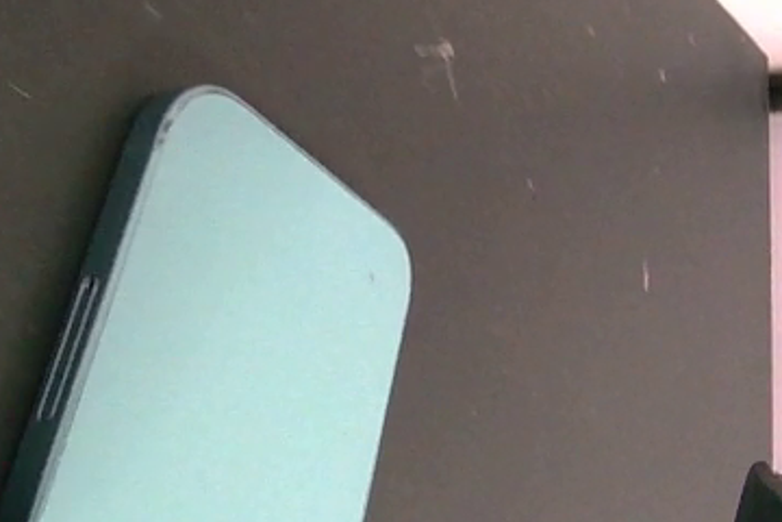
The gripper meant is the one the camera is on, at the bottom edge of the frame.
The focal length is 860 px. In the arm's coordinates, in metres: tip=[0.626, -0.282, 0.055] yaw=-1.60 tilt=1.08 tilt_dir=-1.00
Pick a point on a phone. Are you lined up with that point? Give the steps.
Phone: at (198, 438)
Where the gripper would land, going straight down: (157, 482)
Error right in the picture ≈ 0.007 m
Error up in the picture ≈ 0.004 m
Picture right, in the arm's axes = (cos(yaw), sin(yaw)) = (cos(-1.60), sin(-1.60)) = (-0.029, -1.000)
Picture up, in the arm's axes = (-sin(yaw), cos(yaw)) = (1.000, -0.029)
Move = error right * picture right + error up * picture up = 0.007 * (-0.029, -1.000) + 0.004 * (1.000, -0.029) = (0.004, -0.007) m
New position = tip + move = (0.626, -0.282) + (0.004, -0.007) = (0.630, -0.289) m
Distance to move = sqrt(0.004^2 + (-0.007)^2) = 0.008 m
Lined up (within 0.02 m)? 0.008 < 0.02, so yes
